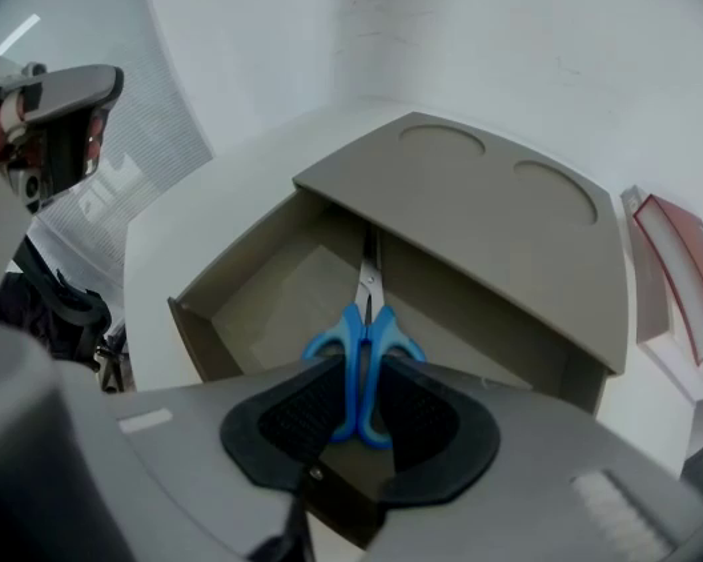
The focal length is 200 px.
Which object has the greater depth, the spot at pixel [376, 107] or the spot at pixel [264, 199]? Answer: The spot at pixel [376, 107].
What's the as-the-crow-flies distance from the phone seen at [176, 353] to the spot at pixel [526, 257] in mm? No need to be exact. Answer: Not visible.
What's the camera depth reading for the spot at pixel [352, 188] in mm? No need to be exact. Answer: 125 mm.
